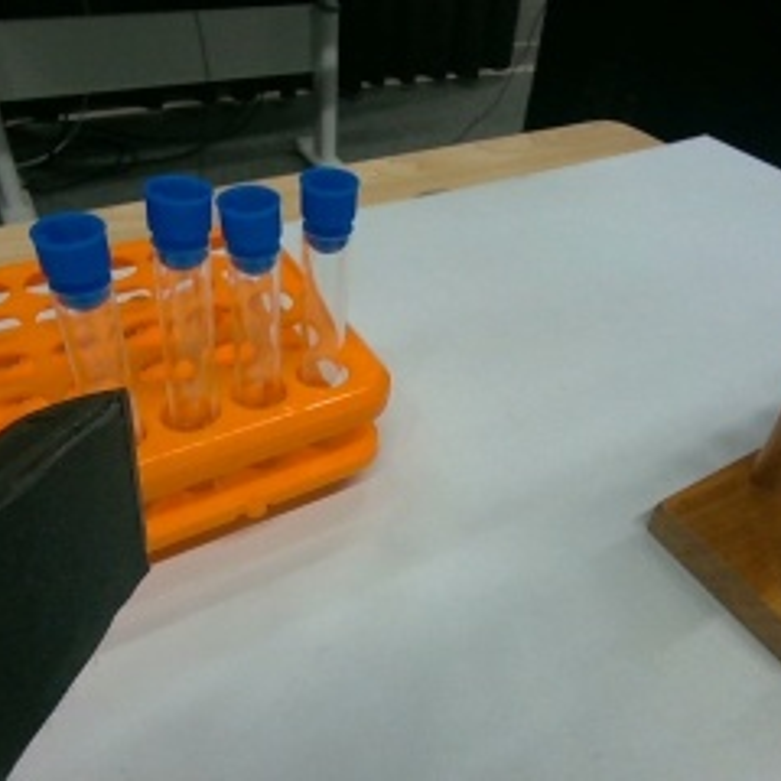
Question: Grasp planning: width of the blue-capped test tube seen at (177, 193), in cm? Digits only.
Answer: 1.3

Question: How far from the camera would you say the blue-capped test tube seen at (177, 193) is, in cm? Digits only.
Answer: 17.3

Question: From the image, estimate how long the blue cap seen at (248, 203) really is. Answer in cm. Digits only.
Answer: 2.2

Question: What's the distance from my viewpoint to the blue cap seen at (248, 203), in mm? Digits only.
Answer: 181

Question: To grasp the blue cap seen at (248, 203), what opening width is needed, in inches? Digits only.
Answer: 0.6

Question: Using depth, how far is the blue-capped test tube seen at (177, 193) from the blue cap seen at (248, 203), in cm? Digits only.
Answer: 1.8

